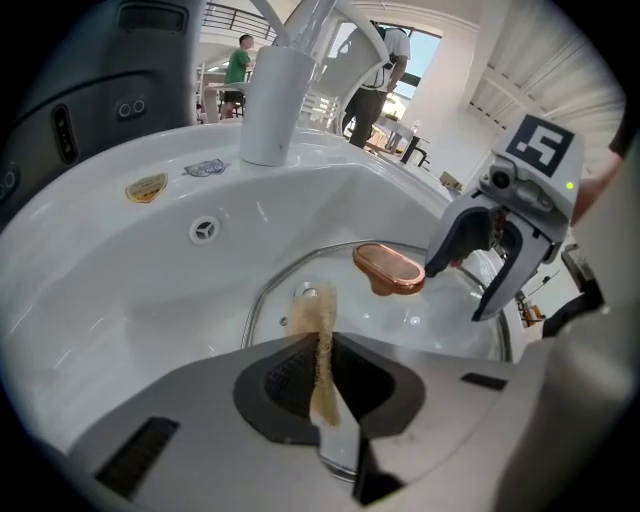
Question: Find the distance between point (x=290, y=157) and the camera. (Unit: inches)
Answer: 6.6

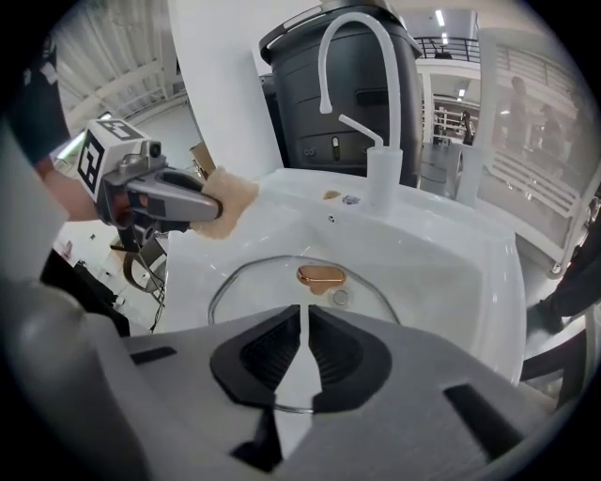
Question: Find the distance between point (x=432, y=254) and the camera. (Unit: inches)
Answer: 6.9

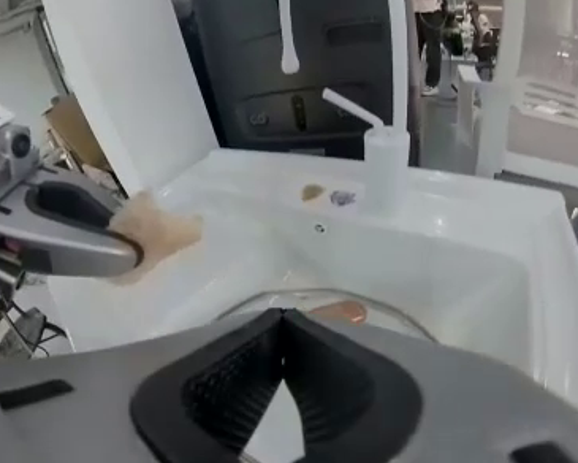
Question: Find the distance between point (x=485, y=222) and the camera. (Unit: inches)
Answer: 10.7

